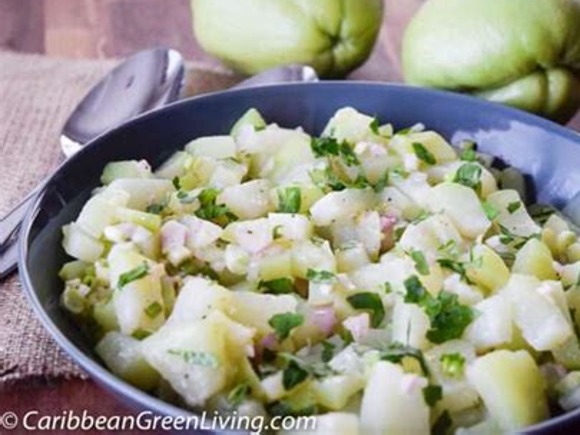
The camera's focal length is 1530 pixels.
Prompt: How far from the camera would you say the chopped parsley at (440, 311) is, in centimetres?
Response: 43.6

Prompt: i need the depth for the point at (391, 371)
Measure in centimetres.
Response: 41.2

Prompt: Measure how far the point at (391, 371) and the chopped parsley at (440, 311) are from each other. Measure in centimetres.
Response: 3.1

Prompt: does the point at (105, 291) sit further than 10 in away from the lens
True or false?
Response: true

